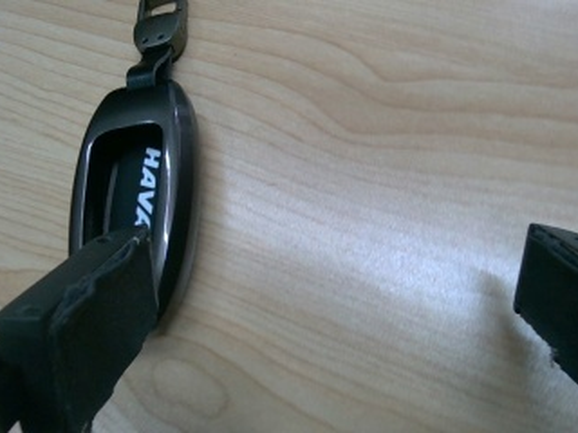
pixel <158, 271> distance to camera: 4 inches
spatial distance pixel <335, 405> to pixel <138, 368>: 2 inches
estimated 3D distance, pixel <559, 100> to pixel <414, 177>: 2 inches
